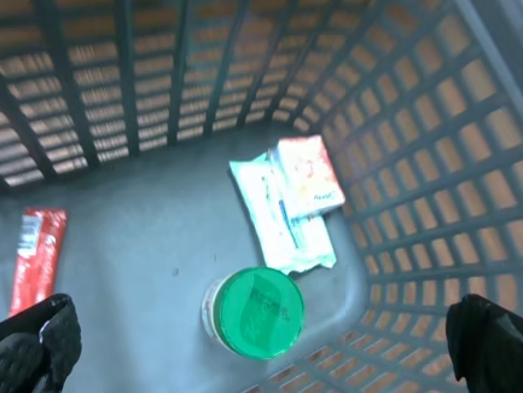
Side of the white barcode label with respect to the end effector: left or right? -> left
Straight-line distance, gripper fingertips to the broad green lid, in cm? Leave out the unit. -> 19.8
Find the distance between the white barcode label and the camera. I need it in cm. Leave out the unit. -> 32.7
